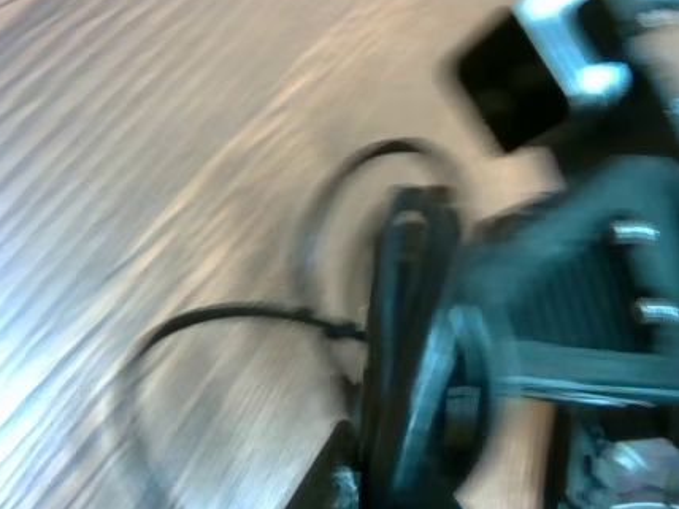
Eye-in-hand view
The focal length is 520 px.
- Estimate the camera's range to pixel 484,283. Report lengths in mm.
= 115
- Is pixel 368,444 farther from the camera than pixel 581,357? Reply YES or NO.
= NO
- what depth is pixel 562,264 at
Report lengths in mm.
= 123
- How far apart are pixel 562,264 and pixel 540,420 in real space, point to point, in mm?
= 374
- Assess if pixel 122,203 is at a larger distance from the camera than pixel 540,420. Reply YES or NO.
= NO
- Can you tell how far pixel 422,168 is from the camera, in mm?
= 461
